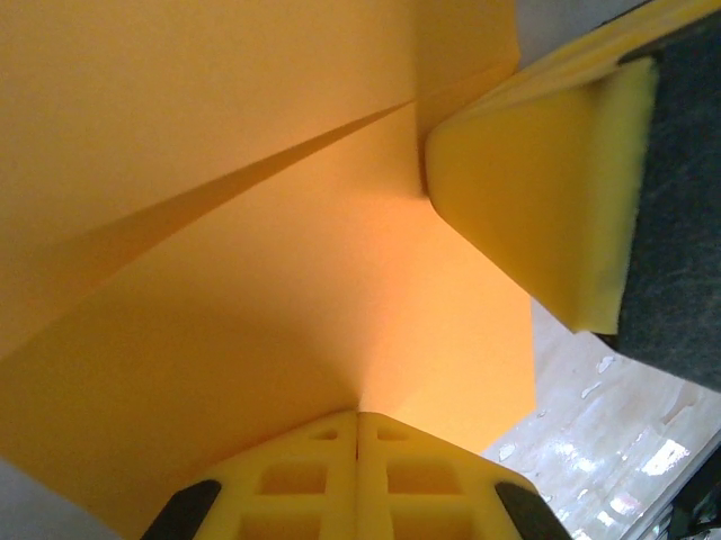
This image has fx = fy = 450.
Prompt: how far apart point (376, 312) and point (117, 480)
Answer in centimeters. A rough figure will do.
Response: approx. 5 centimeters

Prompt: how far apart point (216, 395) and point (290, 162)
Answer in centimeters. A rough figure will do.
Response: approx. 4 centimeters

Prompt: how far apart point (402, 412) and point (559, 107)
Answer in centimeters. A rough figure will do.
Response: approx. 7 centimeters

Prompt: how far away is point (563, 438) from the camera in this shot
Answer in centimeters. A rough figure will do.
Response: approx. 15 centimeters

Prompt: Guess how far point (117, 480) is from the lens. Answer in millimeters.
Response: approx. 69 millimeters

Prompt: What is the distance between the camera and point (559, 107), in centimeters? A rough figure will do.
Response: approx. 5 centimeters

